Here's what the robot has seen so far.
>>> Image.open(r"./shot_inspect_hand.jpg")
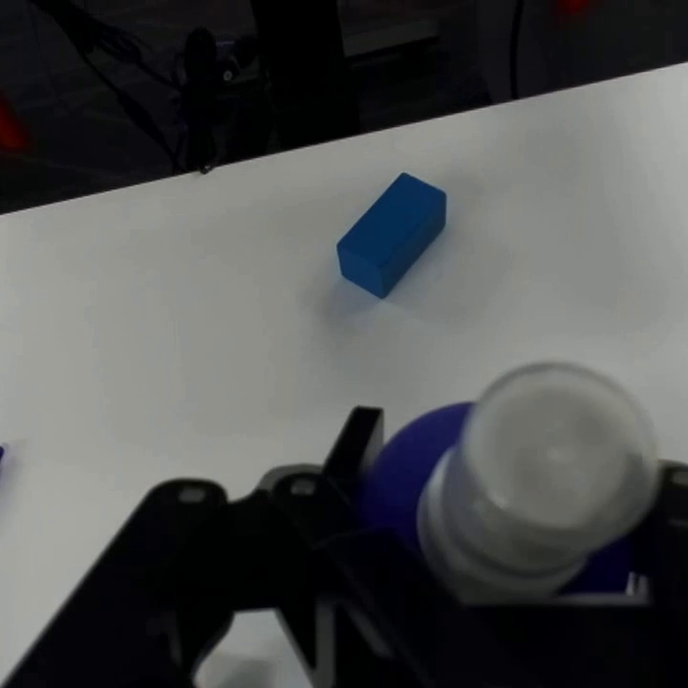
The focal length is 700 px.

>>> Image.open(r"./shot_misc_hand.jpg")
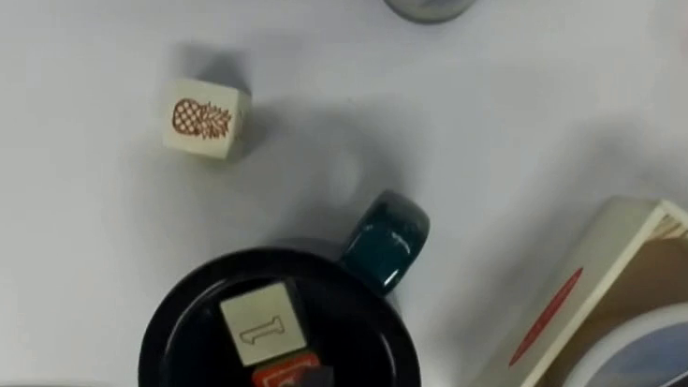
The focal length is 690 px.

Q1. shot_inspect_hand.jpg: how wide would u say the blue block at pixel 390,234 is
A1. Roughly 3.8 cm.

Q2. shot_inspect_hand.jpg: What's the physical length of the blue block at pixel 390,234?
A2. Approximately 6.8 cm.

